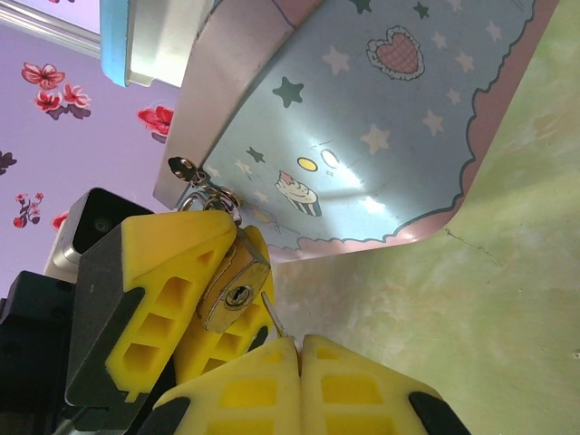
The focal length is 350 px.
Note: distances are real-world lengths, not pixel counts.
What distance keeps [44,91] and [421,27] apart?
2.676 feet

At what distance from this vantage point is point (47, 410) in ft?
0.368

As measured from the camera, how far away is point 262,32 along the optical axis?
78 mm

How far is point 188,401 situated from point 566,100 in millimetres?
149

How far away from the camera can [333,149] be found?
0.291ft

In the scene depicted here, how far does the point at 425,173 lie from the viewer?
88 mm

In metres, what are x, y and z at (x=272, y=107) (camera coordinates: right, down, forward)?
(-0.005, -0.028, 0.088)

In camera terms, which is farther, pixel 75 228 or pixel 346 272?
pixel 346 272

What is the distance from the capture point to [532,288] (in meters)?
0.117

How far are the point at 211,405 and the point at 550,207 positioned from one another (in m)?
0.122

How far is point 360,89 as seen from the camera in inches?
3.25

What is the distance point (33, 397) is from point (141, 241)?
0.062 m

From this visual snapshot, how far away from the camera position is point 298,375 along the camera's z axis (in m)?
0.071

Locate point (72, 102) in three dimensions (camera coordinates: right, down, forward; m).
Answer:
(-0.442, -0.231, 0.700)

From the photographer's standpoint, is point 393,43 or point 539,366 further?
point 539,366

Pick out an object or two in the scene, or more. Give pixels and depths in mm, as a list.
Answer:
- key (271, 315): 134 mm

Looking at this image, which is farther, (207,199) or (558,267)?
(207,199)

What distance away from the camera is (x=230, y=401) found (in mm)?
72
